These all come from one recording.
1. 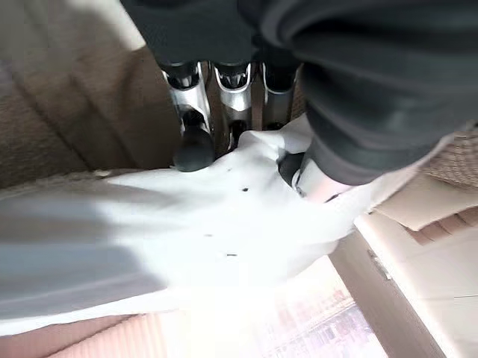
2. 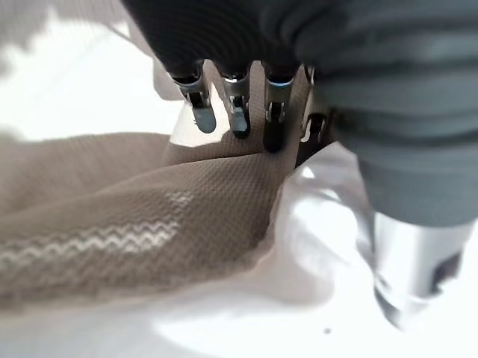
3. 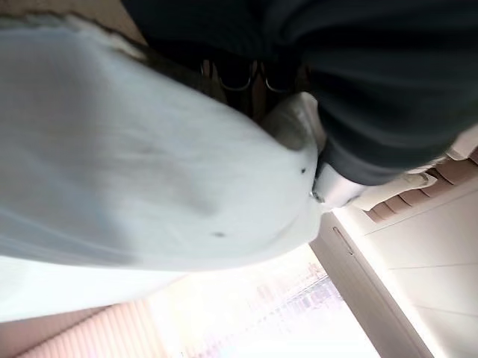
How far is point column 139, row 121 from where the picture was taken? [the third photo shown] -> I'd say 9.8 centimeters.
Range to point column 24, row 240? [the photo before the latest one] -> 9.5 centimeters from the camera.
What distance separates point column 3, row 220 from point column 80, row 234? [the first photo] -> About 4.2 centimeters apart.
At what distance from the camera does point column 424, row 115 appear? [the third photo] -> Roughly 7.0 centimeters.
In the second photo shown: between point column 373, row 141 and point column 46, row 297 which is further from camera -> Point column 46, row 297, it's more distant.
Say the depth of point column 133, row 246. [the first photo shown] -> About 15.6 centimeters.
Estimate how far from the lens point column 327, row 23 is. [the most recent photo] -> The depth is 6.1 centimeters.
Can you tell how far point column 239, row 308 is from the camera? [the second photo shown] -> Roughly 8.8 centimeters.
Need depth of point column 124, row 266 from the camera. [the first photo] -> Depth: 16.3 centimeters.
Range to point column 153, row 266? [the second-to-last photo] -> About 9.8 centimeters from the camera.
